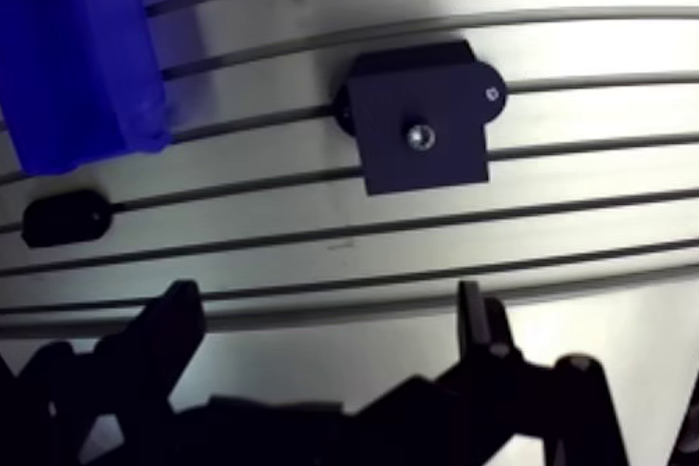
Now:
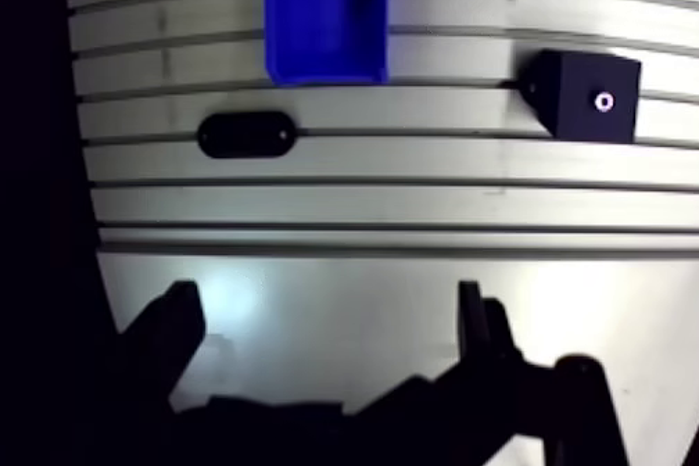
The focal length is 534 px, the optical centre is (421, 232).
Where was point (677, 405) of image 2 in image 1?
[640, 435]
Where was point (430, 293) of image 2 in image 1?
[299, 358]
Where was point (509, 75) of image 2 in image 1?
[320, 99]
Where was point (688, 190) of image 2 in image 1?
[616, 202]
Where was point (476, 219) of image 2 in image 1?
[328, 276]
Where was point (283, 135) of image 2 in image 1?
[96, 216]
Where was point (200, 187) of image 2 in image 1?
[50, 272]
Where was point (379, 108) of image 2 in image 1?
[181, 169]
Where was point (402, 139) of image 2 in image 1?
[216, 199]
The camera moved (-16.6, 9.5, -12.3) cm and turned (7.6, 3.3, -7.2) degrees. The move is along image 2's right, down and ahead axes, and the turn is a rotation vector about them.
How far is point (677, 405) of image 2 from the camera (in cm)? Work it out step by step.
Same point in image 1: (640, 435)
Lens distortion: too large to triangulate
Depth ≈ 64.5 cm
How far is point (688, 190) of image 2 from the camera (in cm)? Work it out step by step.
Same point in image 1: (616, 202)
Lens distortion: too large to triangulate
Depth ≈ 54.1 cm
